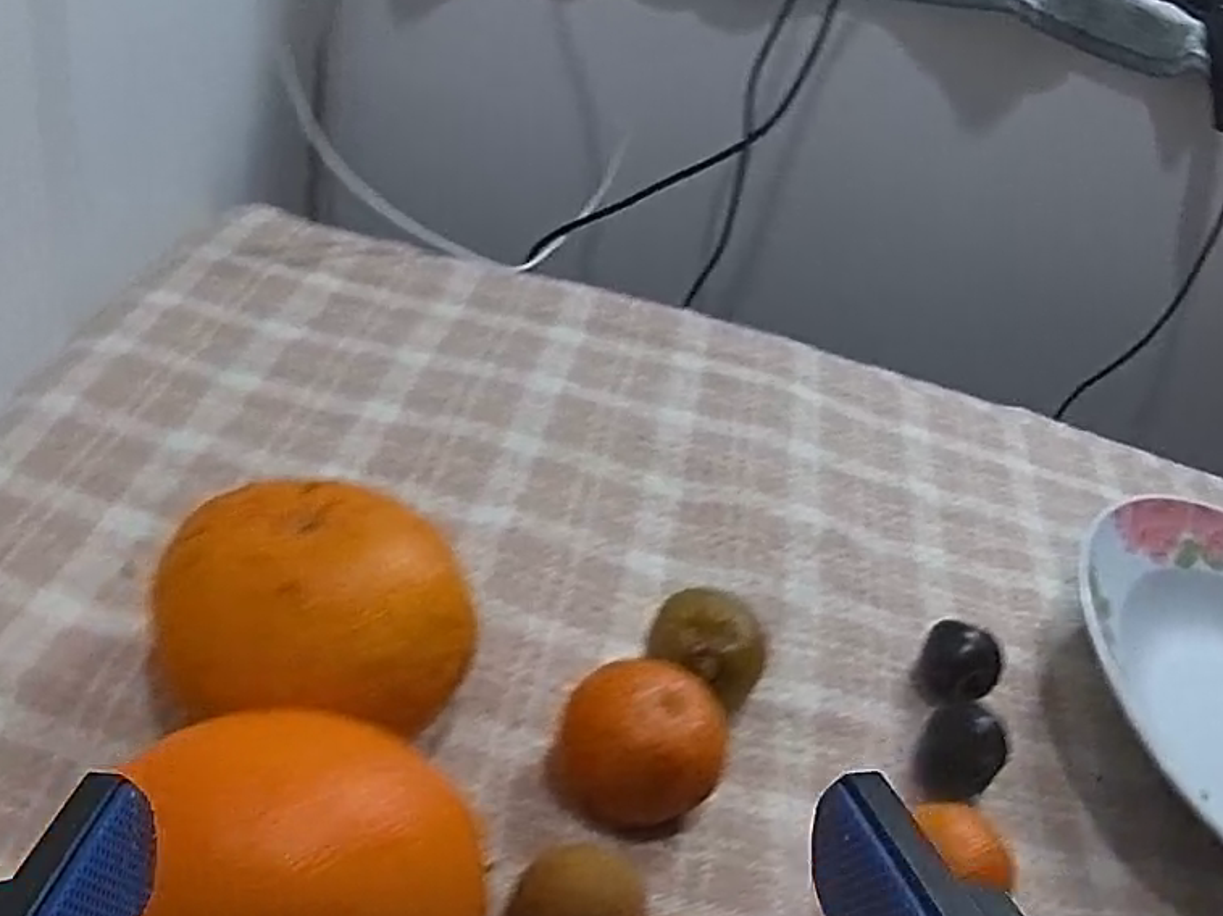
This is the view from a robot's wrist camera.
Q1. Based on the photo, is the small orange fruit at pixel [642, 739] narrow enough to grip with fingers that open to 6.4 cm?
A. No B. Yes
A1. B

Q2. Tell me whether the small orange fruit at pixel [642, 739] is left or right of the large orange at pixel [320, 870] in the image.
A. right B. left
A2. A

